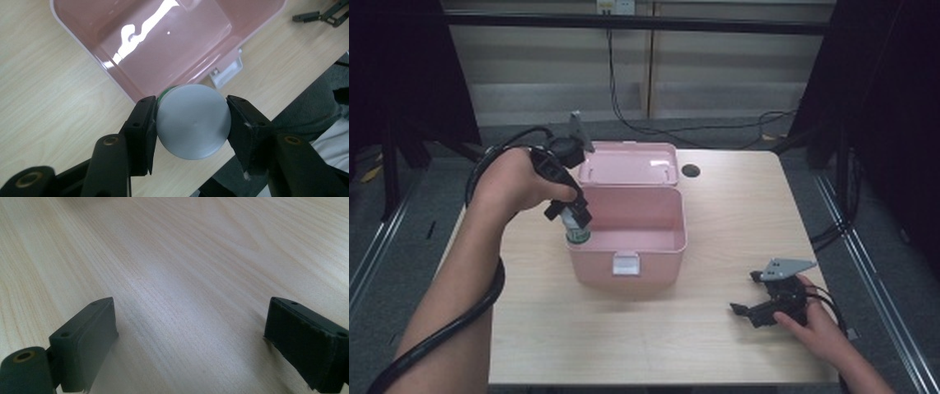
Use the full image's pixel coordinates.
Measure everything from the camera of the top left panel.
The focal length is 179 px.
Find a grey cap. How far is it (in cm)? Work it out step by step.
Location: (192, 121)
Endpoints: (156, 121), (230, 121)
Size in the image = 230 - 156 = 74 px
Actual size: about 3.8 cm
Depth = focal length * actual size / size in the image = 179 * 3.8 / 74 = 9.2 cm
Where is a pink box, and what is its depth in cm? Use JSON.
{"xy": [173, 37], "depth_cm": 30.7}
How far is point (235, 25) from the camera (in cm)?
31.4
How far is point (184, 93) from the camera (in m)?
0.09
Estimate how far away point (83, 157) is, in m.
0.30
